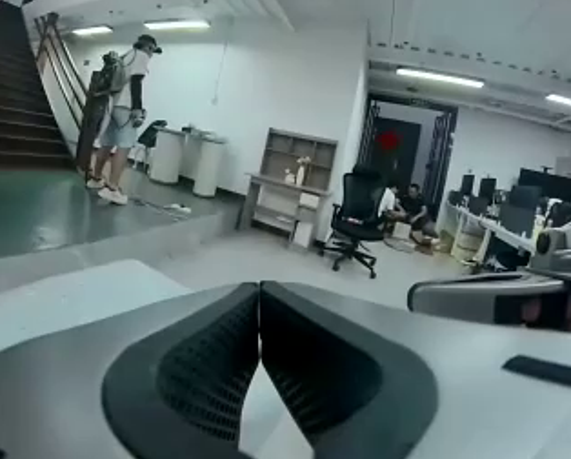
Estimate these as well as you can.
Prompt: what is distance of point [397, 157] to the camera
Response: Somewhere near 5533 millimetres.

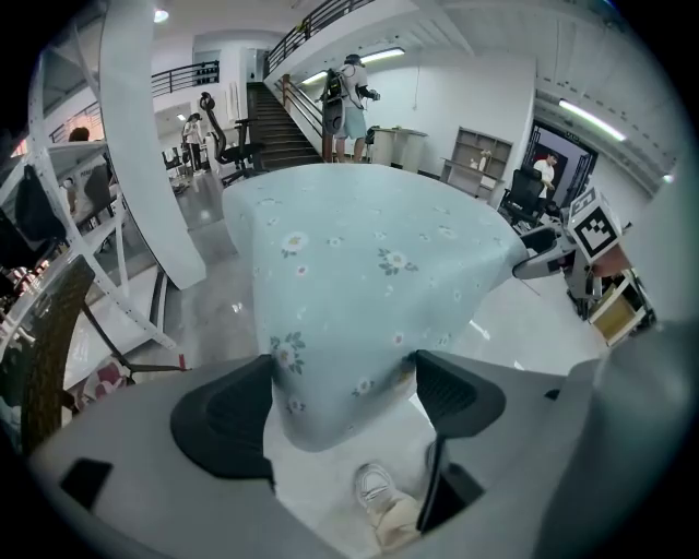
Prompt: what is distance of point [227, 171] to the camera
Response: Somewhere near 1975 millimetres.

